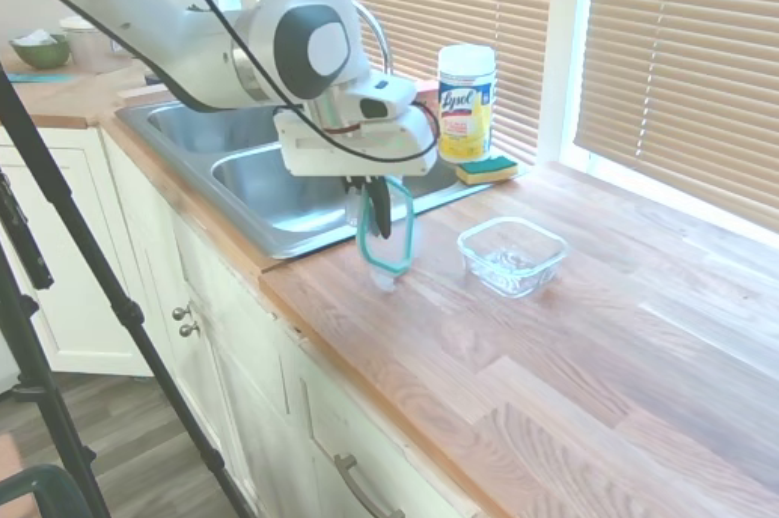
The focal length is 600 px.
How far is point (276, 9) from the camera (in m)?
0.550
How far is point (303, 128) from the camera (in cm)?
72.3
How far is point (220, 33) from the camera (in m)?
0.561
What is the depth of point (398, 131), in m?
0.677
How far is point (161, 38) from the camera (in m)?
0.549
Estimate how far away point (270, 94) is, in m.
0.568
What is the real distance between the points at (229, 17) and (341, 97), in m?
0.138
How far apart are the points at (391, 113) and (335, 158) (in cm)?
11.8
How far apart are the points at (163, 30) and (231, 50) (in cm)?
6.3
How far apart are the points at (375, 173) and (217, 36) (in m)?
0.243
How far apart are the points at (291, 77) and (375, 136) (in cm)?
16.1
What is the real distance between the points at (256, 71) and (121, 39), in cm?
11.7
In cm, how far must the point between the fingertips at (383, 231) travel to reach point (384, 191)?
6.1
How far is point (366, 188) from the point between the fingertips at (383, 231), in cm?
7.3
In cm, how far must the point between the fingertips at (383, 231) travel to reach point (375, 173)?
9.7
